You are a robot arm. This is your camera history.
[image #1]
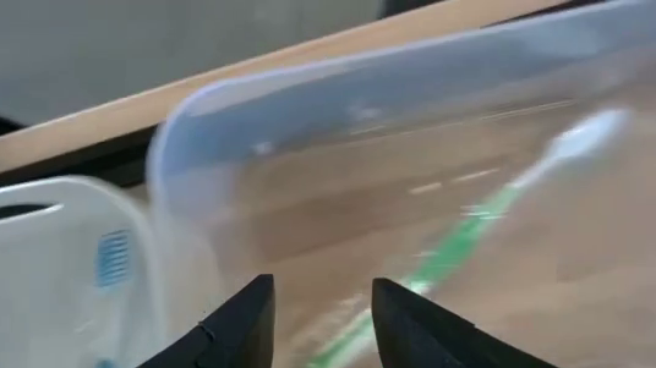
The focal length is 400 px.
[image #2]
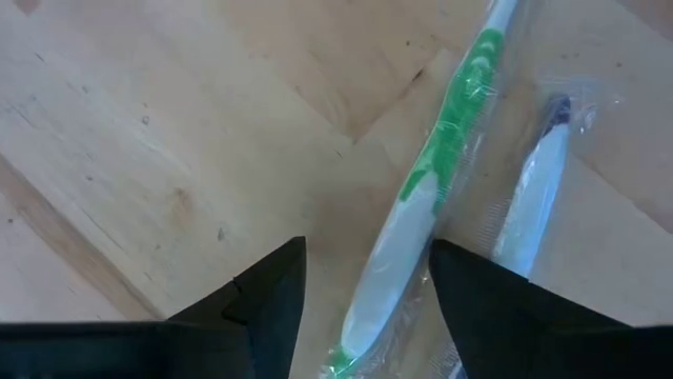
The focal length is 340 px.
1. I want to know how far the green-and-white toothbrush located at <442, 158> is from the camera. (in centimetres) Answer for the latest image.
Looks like 10.2 centimetres.
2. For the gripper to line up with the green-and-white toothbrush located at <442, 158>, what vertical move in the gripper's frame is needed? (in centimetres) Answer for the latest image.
3.0 centimetres up in the tool frame.
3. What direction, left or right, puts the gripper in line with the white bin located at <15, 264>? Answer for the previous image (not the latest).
Easy: left.
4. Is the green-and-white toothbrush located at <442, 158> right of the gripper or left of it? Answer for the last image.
Easy: right.
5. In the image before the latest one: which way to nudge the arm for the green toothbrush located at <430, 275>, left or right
right
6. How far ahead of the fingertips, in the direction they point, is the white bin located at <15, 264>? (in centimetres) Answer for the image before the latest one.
About 7.7 centimetres along the axis.
